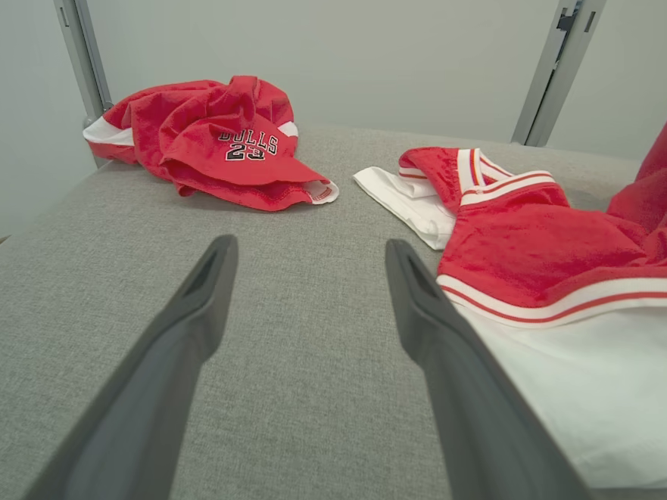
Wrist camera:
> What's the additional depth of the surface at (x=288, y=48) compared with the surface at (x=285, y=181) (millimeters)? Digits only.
449
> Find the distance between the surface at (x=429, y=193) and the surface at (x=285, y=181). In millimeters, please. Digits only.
132
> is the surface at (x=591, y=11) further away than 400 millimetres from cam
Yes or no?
Yes.
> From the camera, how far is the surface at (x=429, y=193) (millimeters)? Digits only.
344
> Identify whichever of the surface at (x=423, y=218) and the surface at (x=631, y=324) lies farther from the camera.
surface at (x=423, y=218)
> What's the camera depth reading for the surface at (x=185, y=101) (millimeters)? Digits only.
314
